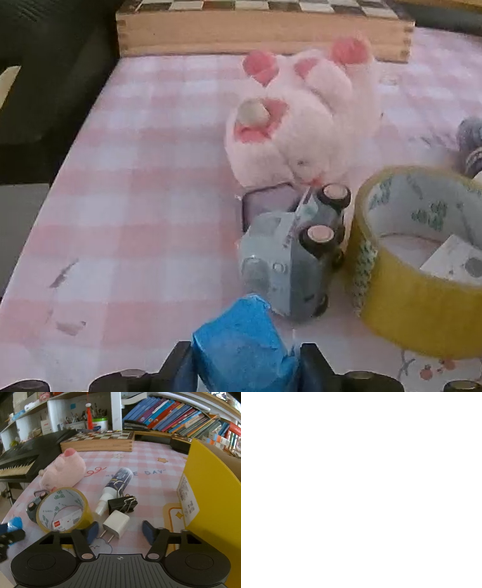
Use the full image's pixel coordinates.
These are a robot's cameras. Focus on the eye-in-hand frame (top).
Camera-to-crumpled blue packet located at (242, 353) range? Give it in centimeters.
Approximately 13.5 centimetres.

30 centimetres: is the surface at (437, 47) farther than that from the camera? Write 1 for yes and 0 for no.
1

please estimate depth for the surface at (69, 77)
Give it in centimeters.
Approximately 35.9 centimetres.

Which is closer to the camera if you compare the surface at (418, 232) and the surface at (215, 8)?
The surface at (418, 232).

